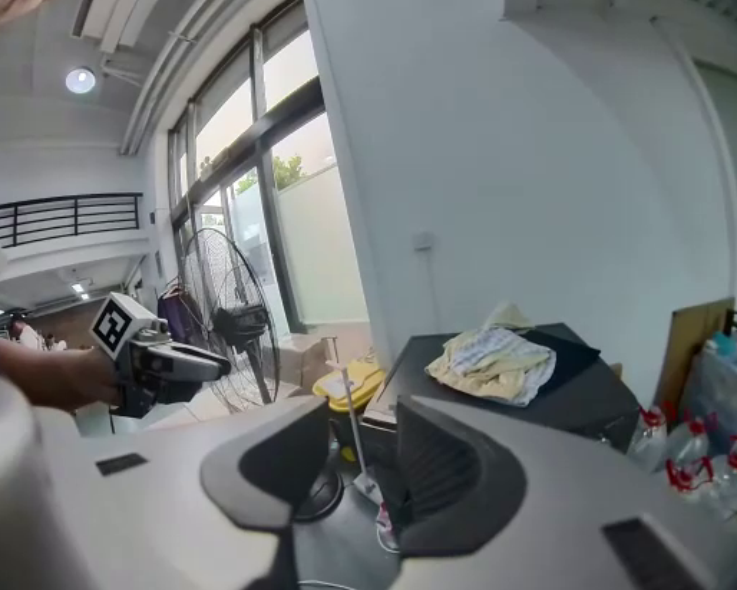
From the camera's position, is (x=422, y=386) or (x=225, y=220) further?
(x=225, y=220)

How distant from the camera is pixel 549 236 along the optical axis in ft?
2.608

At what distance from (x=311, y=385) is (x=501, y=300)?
4.186 ft

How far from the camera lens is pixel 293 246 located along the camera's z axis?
6.179 feet

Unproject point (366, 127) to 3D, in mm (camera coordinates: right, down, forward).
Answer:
(-6, -934, 1027)

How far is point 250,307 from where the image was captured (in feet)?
2.656

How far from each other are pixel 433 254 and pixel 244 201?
213.9 cm

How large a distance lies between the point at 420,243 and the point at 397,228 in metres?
0.143

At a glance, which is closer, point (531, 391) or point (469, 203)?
point (531, 391)

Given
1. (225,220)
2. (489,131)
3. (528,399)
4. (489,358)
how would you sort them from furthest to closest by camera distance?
(225,220)
(489,131)
(489,358)
(528,399)

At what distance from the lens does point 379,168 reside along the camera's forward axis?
1.057 meters

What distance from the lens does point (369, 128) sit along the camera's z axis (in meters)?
1.022

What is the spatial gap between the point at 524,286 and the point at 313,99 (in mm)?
1962

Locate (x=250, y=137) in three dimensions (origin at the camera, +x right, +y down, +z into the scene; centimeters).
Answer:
(-116.3, -156.9, 169.4)

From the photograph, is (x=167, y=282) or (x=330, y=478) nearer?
(x=330, y=478)

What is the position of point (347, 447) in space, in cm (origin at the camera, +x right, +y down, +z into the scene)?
(-12.6, 96.3, 120.6)

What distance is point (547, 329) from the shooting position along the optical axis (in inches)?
24.83

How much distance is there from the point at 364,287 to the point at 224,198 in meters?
2.236

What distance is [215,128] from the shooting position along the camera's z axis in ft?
6.964

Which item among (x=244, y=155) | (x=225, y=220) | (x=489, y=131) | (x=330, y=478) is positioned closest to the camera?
(x=489, y=131)

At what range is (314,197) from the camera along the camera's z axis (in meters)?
1.663

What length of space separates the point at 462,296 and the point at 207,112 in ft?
13.695

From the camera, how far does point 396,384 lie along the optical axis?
22.74 inches
